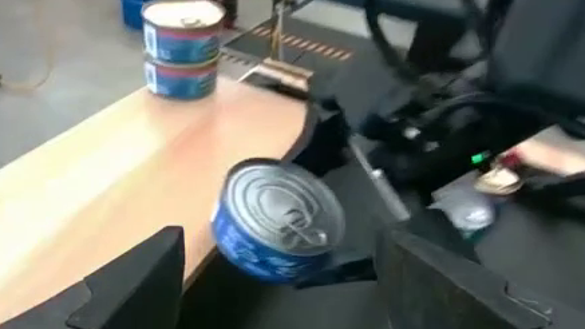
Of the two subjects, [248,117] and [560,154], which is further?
[560,154]

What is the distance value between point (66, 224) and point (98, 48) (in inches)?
108.74

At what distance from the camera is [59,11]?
3064mm

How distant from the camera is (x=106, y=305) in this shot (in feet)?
0.201

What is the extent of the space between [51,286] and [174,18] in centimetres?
28.3

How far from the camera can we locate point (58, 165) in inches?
13.86

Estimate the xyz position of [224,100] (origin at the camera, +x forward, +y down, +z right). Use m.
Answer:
(0.476, -0.070, -0.077)

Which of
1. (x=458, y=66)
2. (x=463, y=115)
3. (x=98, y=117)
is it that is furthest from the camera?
(x=458, y=66)

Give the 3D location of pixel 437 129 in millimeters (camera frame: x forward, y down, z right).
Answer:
(254, -20, 80)

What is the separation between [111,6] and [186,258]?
3.530 metres

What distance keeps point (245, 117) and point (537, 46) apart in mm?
300

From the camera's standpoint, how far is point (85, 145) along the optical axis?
1.244 ft

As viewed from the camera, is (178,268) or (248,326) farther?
(248,326)

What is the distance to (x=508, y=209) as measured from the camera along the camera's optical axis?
0.641 metres

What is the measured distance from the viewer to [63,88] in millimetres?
2291

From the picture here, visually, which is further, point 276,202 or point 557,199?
point 557,199

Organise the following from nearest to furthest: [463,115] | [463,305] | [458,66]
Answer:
[463,305], [463,115], [458,66]

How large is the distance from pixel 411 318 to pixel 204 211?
0.267 m

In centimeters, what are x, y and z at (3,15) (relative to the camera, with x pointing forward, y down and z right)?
(289.6, -108.2, -208.7)

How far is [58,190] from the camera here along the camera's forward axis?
330mm

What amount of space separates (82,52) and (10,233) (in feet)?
8.899

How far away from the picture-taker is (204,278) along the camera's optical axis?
46.7cm

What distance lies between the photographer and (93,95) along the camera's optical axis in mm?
2287
